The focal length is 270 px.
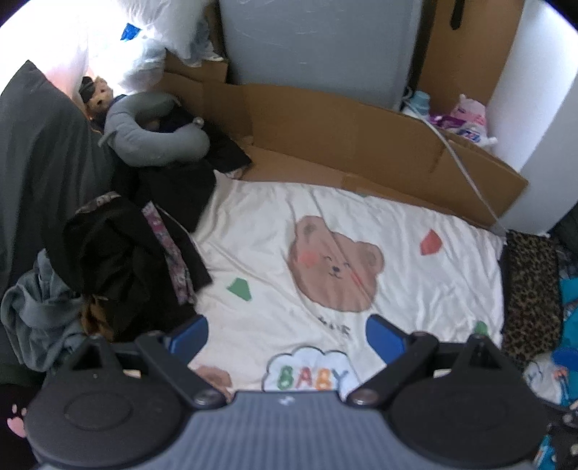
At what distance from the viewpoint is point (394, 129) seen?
0.52 m

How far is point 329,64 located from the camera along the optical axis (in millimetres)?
478

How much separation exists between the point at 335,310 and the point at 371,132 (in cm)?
41.7

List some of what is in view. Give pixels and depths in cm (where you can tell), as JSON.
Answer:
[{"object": "folded leopard-print garment", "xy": [531, 290]}, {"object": "cardboard wall", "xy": [361, 137], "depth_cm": 58.3}, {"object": "dark cushion", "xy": [36, 162]}, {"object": "cream bear-print sheet", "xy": [396, 290], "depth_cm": 52.0}, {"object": "grey garment", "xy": [36, 317]}, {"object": "grey neck pillow", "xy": [151, 133], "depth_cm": 50.2}]

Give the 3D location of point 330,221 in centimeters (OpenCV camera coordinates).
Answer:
(9.9, -7.5, 59.7)

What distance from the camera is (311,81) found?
0.53m

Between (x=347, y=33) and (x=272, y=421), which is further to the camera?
(x=347, y=33)

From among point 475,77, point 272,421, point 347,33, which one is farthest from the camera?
point 475,77

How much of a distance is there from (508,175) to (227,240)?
66.7 centimetres

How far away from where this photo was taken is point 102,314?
40.8 centimetres

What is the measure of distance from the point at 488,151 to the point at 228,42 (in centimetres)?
69.3

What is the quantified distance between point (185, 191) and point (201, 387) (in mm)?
560

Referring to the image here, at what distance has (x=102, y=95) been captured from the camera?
1.500 feet

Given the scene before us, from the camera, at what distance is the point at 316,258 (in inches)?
21.85

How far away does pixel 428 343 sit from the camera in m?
0.09

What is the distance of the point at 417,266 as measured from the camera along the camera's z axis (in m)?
0.54

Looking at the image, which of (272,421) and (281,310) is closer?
(272,421)

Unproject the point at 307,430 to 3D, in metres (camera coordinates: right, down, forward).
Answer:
(0.004, 0.038, 0.047)
